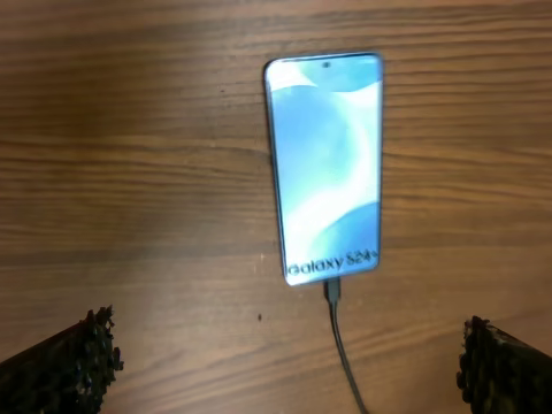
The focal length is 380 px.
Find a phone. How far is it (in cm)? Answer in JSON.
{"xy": [322, 87], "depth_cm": 23.2}
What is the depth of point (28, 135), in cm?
20.8
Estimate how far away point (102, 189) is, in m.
0.229
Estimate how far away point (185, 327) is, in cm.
27.9
